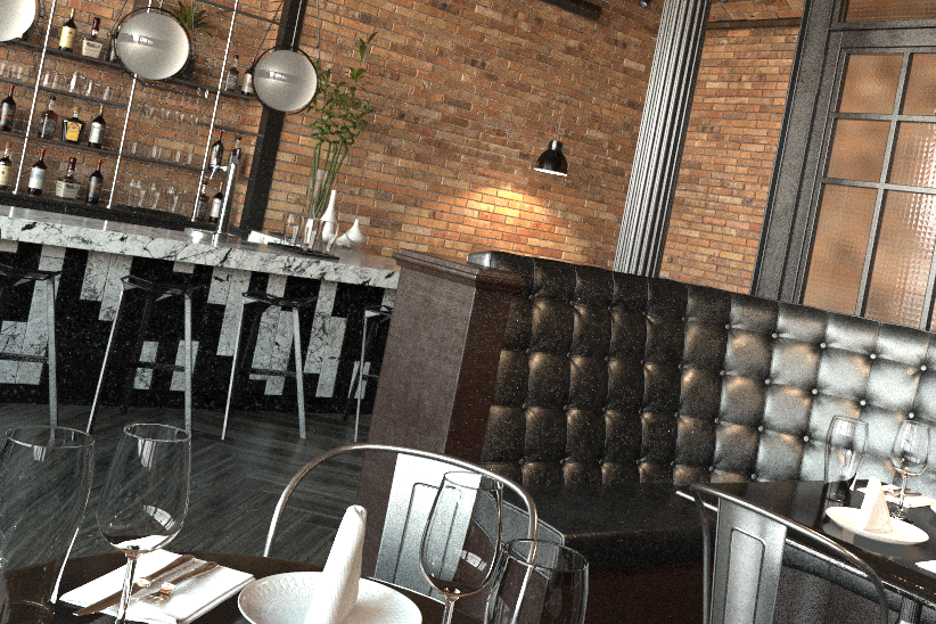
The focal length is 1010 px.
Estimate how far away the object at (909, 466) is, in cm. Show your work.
Opposite edges: (914, 421), (899, 519)
Physical size ~ 25.0 cm
Size in pixels = sqrt((914 - 899)**2 + (519 - 421)**2) = 99 px
Depth = focal length * physical size / size in pixels = 1010 * 25.0 / 99 = 255.1 cm
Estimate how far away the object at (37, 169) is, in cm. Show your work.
Opposite edges: (42, 149), (34, 195)
Physical size ~ 30.5 cm
Size in pixels = sqrt((42 - 34)**2 + (195 - 149)**2) = 47 px
Depth = focal length * physical size / size in pixels = 1010 * 30.5 / 47 = 655.4 cm
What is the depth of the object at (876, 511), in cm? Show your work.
Opposite edges: (869, 477), (925, 541)
Physical size ~ 19.7 cm
Size in pixels = sqrt((925 - 869)**2 + (541 - 477)**2) = 85 px
Depth = focal length * physical size / size in pixels = 1010 * 19.7 / 85 = 234.1 cm
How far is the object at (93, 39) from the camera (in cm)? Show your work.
Opposite edges: (98, 17), (89, 57)
Physical size ~ 27.3 cm
Size in pixels = sqrt((98 - 89)**2 + (57 - 17)**2) = 41 px
Depth = focal length * physical size / size in pixels = 1010 * 27.3 / 41 = 672.5 cm
